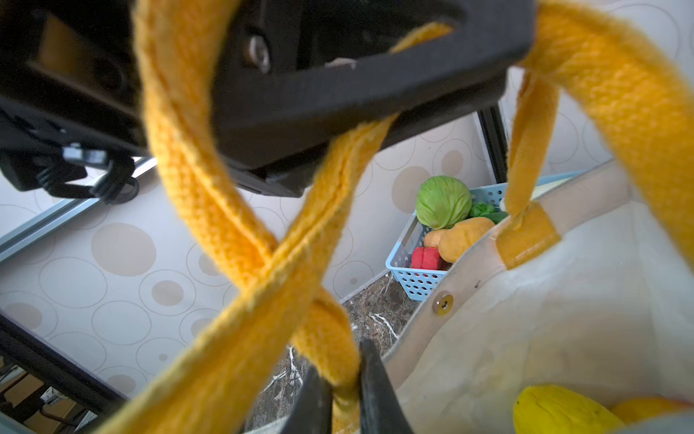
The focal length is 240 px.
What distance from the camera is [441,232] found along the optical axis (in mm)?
446

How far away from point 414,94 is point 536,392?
23.9 centimetres

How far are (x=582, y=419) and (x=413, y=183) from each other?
44.9 cm

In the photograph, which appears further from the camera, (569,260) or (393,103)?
(569,260)

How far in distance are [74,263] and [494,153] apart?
88.7cm

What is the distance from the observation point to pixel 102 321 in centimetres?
48.9

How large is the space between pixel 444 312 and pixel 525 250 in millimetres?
66

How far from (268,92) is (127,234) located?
567 mm

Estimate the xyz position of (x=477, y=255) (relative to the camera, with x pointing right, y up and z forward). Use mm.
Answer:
(86, -26, 160)

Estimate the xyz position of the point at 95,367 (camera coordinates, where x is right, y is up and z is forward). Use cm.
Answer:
(-53.3, -30.4, 51.4)

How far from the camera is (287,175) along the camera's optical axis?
8.0 centimetres

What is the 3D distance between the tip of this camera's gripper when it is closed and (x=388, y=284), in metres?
0.428

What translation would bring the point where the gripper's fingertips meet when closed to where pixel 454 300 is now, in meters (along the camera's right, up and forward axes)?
(0.074, -0.004, 0.069)

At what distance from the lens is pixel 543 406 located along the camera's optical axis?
0.566ft

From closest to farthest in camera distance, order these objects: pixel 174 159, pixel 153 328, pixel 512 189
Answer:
pixel 174 159
pixel 512 189
pixel 153 328

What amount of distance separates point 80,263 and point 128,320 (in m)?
0.137

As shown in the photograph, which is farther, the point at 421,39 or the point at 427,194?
the point at 427,194

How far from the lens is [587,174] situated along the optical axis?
14.3 centimetres

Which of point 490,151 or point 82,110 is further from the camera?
point 490,151

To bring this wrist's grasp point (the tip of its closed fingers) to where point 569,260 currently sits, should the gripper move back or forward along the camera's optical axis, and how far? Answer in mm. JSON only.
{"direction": "forward", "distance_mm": 67}

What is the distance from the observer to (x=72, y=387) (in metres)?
0.490

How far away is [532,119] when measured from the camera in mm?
94

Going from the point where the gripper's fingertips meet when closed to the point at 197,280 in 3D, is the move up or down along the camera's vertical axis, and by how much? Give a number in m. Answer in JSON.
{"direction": "down", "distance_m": 0.080}

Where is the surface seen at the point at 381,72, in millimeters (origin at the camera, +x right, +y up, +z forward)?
(8, 30, 56)

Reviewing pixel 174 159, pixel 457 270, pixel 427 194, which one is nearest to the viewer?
pixel 174 159

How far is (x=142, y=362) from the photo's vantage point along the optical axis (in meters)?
0.534

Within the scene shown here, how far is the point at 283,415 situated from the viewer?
0.386 m
